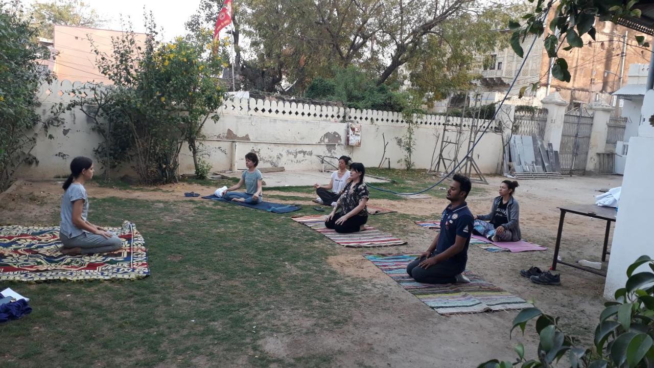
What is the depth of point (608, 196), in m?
5.88
